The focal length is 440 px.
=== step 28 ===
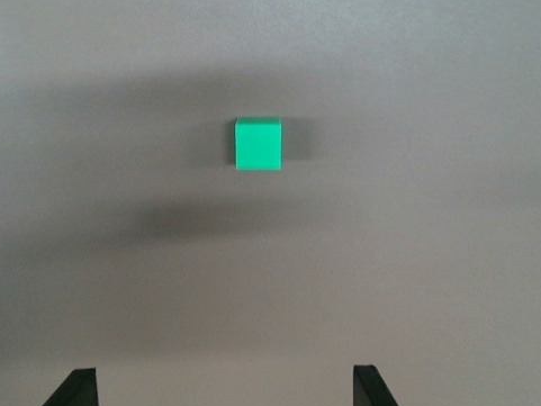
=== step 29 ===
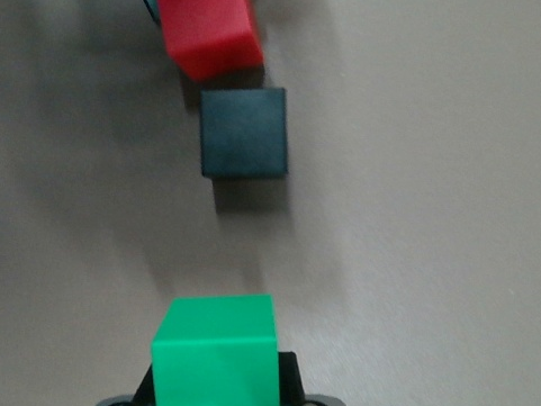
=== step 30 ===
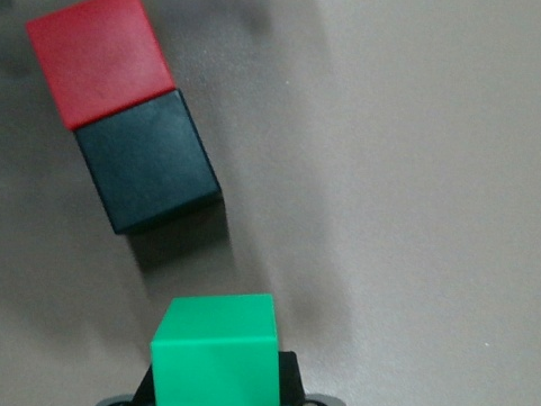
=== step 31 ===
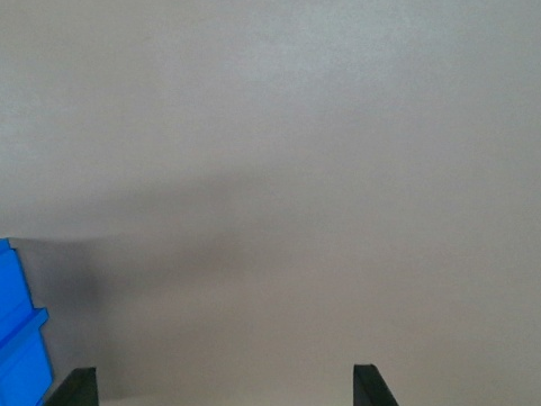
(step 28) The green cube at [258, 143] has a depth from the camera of 33.9 cm.
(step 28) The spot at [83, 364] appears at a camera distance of 44.6 cm.
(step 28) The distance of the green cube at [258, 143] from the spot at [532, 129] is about 22.5 cm.
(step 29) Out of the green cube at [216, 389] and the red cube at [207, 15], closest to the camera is the green cube.
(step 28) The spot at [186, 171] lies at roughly 37.4 cm from the camera.
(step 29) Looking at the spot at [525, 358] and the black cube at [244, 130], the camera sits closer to the black cube at [244, 130].
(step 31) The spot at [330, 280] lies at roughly 63.3 cm from the camera.
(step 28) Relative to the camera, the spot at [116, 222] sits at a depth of 39.0 cm.
